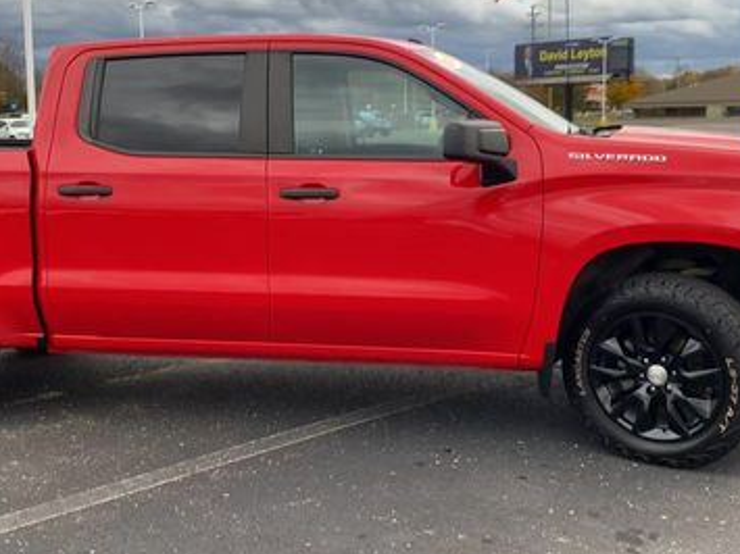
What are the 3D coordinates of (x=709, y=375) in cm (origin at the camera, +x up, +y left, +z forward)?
(-41, -140, 436)

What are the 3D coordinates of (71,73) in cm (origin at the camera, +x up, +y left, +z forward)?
(96, 140, 471)

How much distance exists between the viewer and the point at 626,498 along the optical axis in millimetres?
4108

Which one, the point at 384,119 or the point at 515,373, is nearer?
the point at 384,119

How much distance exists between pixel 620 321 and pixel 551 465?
680mm

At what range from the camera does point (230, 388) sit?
563 centimetres

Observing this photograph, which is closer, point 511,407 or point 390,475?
point 390,475

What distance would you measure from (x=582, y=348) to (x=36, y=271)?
2466 mm

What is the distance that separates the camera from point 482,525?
12.5 feet

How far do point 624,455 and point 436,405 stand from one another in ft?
3.65

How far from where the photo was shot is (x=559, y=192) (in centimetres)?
431

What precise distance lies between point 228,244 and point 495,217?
3.79ft

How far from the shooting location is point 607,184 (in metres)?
4.28

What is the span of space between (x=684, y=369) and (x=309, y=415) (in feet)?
5.90

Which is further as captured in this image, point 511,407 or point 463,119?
point 511,407

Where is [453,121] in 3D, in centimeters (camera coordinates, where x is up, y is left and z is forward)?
(64, -34, 424)

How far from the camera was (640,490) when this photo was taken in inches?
165

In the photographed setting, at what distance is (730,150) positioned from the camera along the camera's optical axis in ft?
14.0

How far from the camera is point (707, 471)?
442 cm

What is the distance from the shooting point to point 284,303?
447 cm

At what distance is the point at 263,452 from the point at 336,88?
5.42 ft
